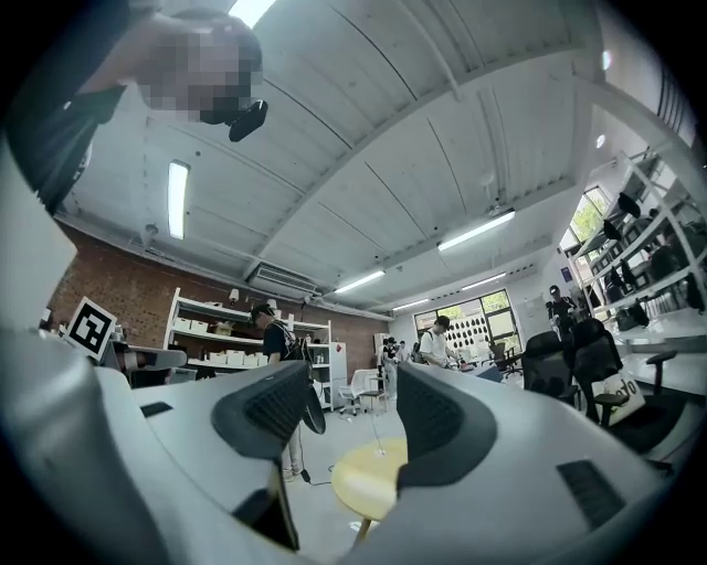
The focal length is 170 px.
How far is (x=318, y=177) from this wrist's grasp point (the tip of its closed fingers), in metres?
1.998

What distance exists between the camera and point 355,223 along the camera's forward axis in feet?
7.790

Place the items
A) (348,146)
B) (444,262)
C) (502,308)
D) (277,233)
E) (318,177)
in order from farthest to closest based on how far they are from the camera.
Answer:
1. (502,308)
2. (444,262)
3. (277,233)
4. (318,177)
5. (348,146)

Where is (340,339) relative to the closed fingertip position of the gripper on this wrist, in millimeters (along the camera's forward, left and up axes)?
(4859, 310, -1817)

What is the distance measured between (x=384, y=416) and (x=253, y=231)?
4046 millimetres

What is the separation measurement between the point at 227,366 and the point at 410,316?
599.1cm

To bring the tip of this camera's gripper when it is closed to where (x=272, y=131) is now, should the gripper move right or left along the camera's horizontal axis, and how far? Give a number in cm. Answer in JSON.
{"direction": "left", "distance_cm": 72.1}

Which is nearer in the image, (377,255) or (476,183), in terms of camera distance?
(476,183)

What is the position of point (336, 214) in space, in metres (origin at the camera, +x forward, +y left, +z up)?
(2.199, 0.202, 0.891)

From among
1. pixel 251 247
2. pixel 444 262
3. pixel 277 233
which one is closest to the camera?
pixel 277 233

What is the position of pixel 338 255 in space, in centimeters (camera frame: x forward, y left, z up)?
(311.7, 23.6, 45.0)

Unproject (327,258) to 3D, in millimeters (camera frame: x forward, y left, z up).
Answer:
(3182, 455, 396)

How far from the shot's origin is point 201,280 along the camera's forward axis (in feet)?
8.761

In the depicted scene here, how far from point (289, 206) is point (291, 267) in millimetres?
1637

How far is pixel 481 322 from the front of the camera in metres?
4.914

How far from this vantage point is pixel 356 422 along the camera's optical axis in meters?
2.480

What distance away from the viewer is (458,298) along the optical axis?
5.452 meters

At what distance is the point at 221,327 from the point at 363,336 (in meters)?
4.549

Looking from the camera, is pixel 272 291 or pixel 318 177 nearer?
pixel 318 177

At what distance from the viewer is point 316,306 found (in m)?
4.679

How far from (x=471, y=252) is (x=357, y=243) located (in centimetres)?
250.9

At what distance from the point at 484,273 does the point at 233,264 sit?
5966 millimetres

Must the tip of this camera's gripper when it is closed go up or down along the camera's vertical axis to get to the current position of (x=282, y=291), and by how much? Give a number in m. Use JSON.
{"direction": "down", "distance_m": 0.246}

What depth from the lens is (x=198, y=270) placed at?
8.612 ft

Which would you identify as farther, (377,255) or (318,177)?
(377,255)

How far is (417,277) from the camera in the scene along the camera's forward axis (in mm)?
4127

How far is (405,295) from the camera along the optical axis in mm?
4931
